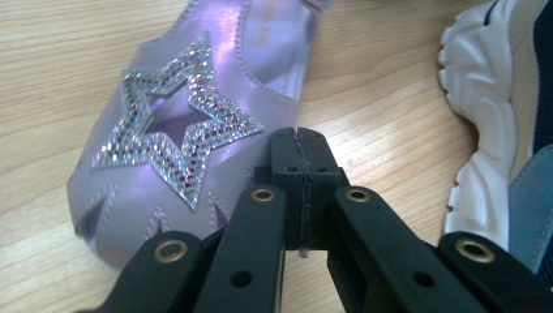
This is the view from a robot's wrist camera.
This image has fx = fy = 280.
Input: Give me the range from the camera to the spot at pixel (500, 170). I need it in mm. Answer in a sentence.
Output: The spot at pixel (500, 170) sits 131 mm from the camera.
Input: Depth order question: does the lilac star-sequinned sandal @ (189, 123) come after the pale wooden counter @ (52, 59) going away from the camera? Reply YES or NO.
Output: NO
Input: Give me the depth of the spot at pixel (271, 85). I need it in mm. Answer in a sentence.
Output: Along the camera's viewing axis, the spot at pixel (271, 85) is 108 mm out.
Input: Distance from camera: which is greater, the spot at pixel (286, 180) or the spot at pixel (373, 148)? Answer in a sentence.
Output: Depth comparison of the spot at pixel (286, 180) and the spot at pixel (373, 148): the farther is the spot at pixel (373, 148).
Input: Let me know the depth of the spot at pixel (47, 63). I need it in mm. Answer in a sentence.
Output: Measured from the camera, the spot at pixel (47, 63) is 129 mm away.
